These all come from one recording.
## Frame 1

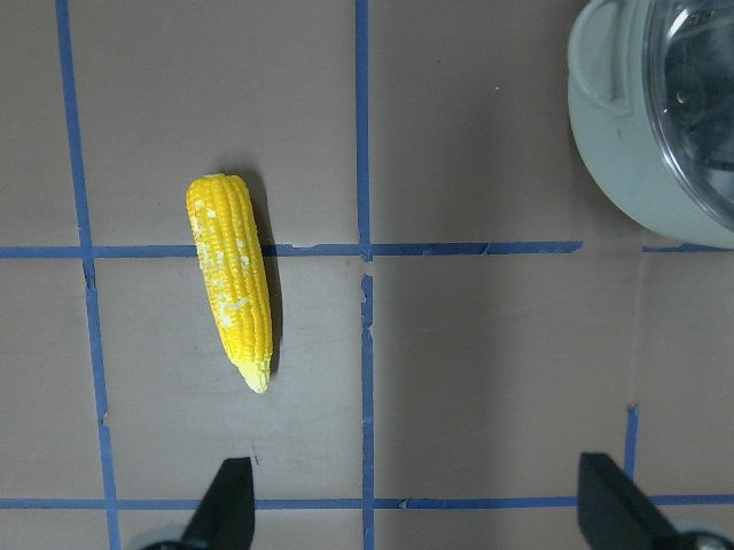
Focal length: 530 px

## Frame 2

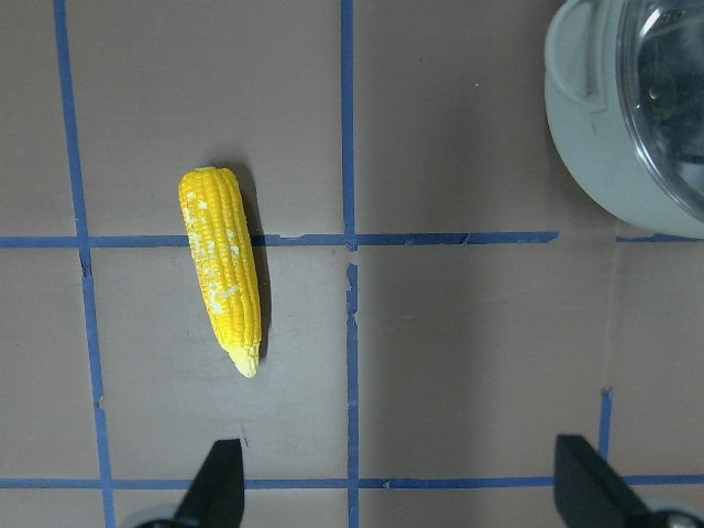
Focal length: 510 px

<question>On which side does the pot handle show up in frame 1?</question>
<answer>Right</answer>
